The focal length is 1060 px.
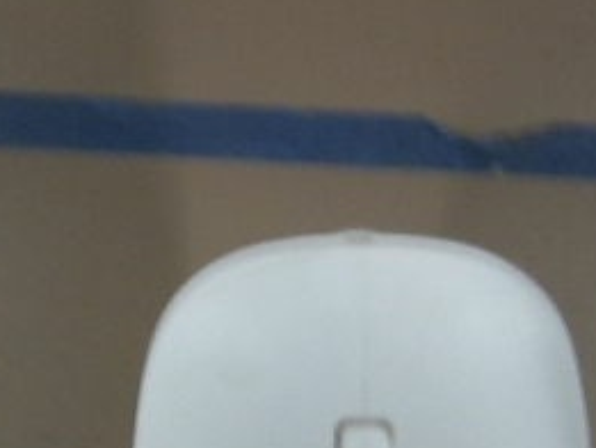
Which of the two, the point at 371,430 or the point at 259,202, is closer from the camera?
the point at 371,430

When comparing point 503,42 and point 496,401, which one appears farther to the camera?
point 503,42

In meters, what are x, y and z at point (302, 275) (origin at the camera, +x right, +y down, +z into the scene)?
(0.001, 0.007, 0.134)

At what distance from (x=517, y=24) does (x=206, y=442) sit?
0.11 metres

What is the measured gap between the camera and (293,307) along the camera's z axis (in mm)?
134

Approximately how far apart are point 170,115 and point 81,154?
0.02 metres

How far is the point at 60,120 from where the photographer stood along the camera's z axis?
0.20 m

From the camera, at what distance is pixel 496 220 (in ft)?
0.68

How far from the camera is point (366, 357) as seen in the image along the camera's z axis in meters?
0.13

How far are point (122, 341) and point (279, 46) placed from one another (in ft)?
0.21

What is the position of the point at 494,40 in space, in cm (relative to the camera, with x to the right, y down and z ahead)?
(3.6, -3.3, 20.0)

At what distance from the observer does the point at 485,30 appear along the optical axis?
0.20 metres

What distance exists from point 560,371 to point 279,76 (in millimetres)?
86

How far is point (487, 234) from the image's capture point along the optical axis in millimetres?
206

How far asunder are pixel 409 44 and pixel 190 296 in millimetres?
84

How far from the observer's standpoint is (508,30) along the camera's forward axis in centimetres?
20.0

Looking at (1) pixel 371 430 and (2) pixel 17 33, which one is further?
(2) pixel 17 33

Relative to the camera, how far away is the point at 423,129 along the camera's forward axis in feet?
0.66

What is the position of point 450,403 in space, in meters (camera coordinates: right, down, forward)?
(0.019, 0.022, 0.132)

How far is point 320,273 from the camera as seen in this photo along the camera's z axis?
135 mm
